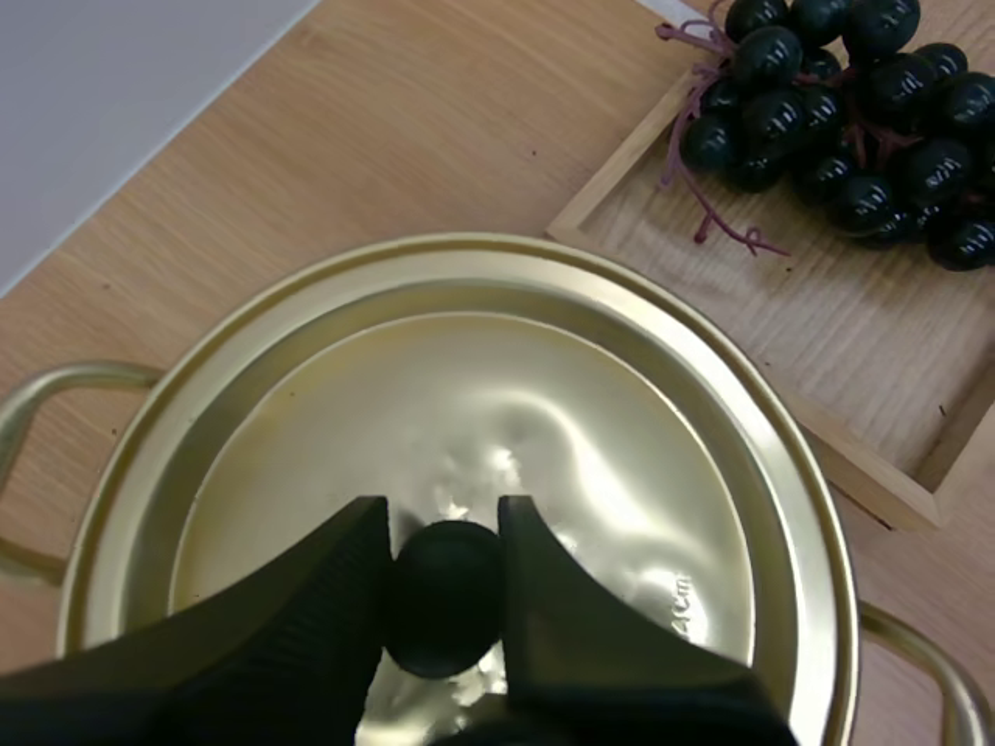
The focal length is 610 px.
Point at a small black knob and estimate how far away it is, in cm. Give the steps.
Position in the image: (442, 614)
Edges: (443, 521), (443, 678)
Apparent size = 678 - 521 = 157 px
Physical size ≈ 2.9 cm
Distance from the camera = focal length · physical size / apparent size = 610 · 2.9 / 157 = 11.3 cm
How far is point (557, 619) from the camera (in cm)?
7.1
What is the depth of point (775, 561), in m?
0.140
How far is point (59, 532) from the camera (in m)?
0.208
